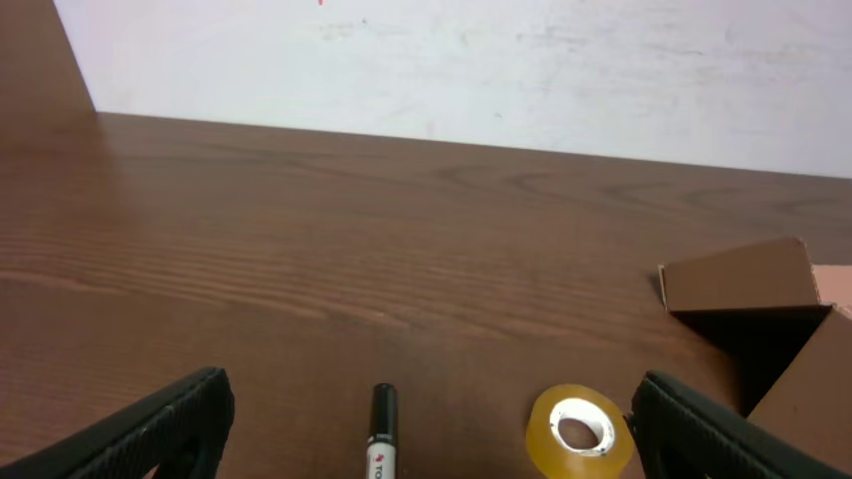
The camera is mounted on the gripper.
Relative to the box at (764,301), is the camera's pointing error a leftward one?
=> yes
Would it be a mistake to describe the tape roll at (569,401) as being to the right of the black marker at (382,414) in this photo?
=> no
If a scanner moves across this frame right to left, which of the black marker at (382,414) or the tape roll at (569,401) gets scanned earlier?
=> the tape roll
